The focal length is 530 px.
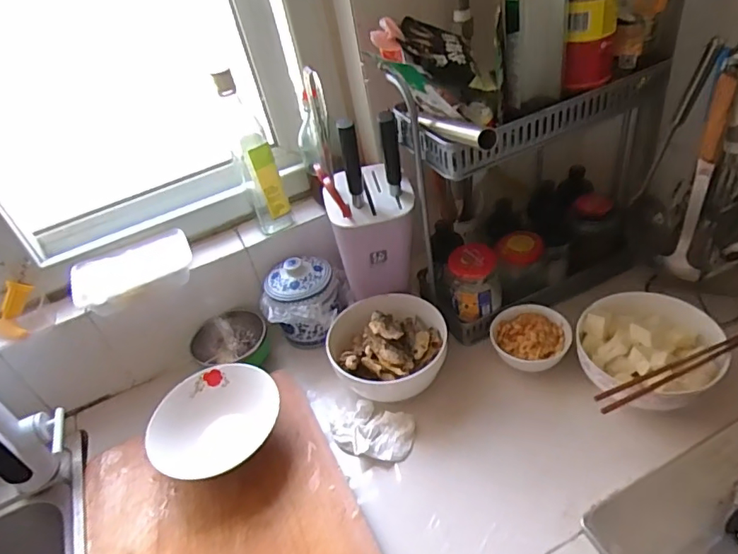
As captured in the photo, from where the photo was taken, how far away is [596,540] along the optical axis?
56.8 cm

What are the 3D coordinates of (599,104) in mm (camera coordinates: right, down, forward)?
(296, -221, 674)

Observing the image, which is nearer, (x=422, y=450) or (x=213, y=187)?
(x=422, y=450)

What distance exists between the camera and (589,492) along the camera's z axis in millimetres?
618

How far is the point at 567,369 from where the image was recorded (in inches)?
28.48

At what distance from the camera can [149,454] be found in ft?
2.223

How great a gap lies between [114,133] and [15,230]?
331 mm

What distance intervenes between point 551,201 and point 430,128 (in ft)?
1.088

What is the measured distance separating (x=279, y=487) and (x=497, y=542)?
0.270 m

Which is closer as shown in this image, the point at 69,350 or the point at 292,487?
the point at 292,487

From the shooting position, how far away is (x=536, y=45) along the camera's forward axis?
0.598 m

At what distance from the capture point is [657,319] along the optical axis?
2.379ft

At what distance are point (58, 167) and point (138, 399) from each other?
41.1 cm

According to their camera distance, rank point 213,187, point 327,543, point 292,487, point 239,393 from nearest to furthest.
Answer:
point 327,543 < point 292,487 < point 239,393 < point 213,187

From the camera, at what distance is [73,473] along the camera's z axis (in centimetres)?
77.0

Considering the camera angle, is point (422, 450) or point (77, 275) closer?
point (422, 450)

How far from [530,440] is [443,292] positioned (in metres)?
0.255

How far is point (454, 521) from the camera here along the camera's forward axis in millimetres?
624

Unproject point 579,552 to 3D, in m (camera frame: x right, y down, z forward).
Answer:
(0.226, 0.296, 0.566)

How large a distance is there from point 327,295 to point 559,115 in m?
0.415

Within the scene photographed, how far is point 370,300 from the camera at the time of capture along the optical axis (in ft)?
2.713

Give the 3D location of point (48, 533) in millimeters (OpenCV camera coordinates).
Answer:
(-502, 403, 825)

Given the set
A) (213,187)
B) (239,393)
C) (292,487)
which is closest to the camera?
(292,487)
